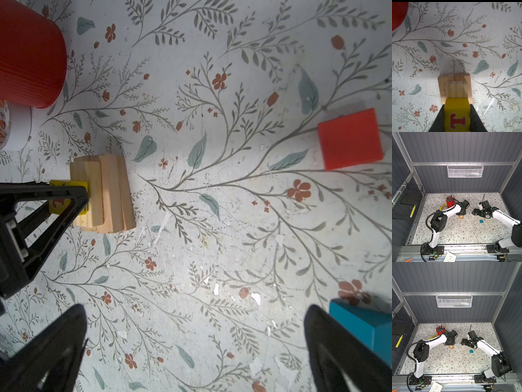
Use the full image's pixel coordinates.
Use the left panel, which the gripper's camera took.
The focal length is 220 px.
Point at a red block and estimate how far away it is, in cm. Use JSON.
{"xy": [350, 139], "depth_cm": 13.7}
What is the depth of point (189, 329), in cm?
22.2
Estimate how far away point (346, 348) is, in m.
0.071
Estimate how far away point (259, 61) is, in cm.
17.2
